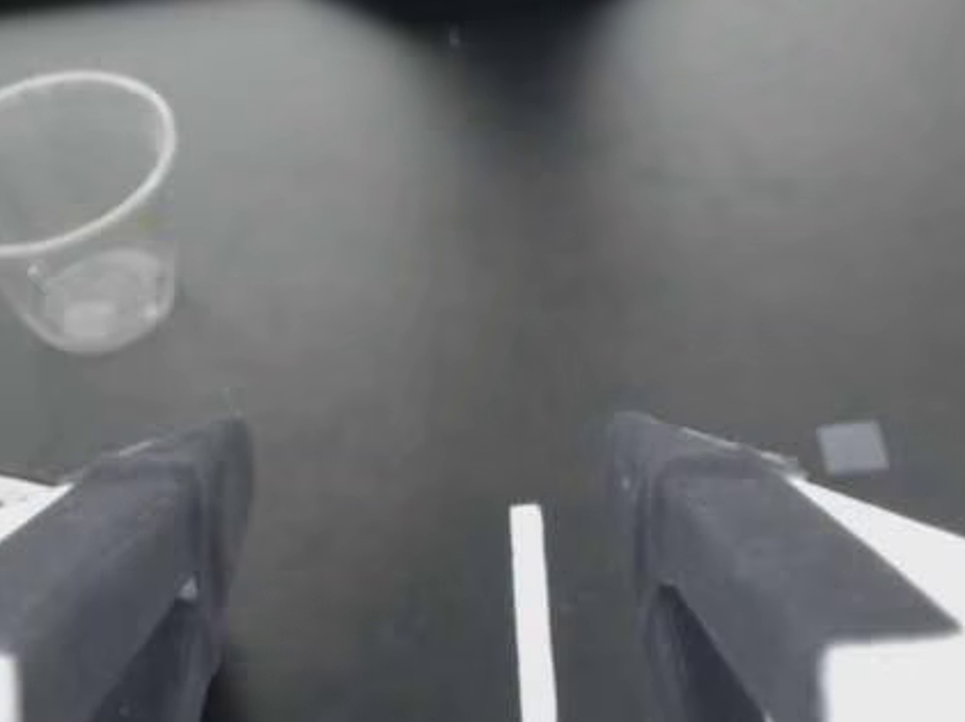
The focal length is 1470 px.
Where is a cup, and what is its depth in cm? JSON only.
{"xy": [40, 182], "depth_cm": 52.2}
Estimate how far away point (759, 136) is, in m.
0.533
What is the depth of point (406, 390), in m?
0.483
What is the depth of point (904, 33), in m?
0.556
